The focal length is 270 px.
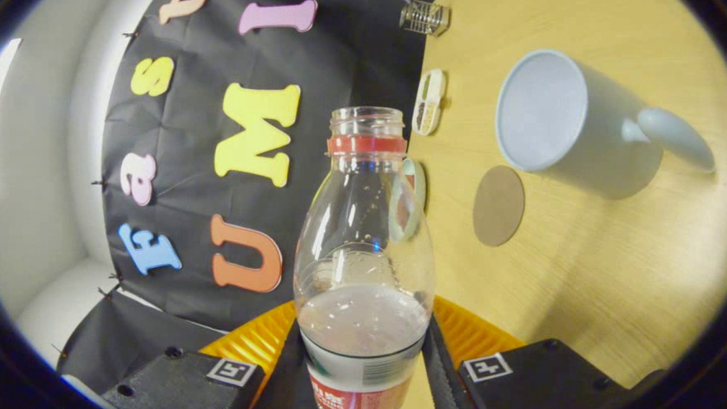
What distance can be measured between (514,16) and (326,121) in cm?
62.4

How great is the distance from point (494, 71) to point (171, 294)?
144.9cm

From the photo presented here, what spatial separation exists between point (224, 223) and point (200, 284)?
369mm

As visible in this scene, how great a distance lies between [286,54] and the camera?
0.708 meters

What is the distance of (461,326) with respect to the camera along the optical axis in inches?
3.98

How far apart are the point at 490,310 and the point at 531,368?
9.04 inches

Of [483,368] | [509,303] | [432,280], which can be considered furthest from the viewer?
[509,303]

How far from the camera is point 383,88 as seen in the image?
72.9 centimetres

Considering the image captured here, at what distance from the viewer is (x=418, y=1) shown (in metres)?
0.402

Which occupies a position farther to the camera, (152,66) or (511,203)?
(152,66)

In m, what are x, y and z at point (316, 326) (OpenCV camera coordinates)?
(-0.018, 0.055, 0.096)

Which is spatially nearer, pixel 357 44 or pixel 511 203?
pixel 511 203

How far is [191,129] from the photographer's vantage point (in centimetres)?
79.3

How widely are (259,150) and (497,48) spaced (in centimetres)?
73.7

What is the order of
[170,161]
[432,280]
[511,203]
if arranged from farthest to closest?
[170,161], [511,203], [432,280]

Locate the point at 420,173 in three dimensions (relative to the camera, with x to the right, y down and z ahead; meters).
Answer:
(0.121, -0.074, 0.559)

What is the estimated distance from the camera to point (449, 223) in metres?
0.426

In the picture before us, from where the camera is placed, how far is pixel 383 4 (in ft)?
2.123

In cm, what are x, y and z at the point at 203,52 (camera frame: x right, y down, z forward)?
(-59.1, -63.3, 70.7)

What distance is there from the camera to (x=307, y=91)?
0.740 m

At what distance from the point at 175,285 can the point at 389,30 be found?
1.440 m

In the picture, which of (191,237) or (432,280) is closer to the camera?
(432,280)

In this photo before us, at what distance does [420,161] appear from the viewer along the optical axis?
64.8 cm
